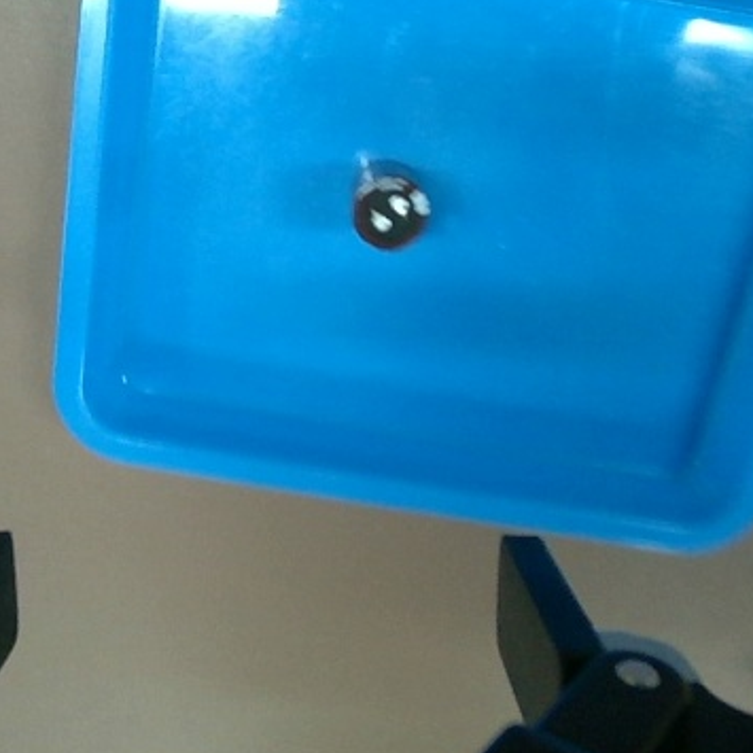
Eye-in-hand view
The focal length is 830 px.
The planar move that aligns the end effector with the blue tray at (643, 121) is 15.7 cm right and 11.0 cm up.
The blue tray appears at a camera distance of 36.0 cm.
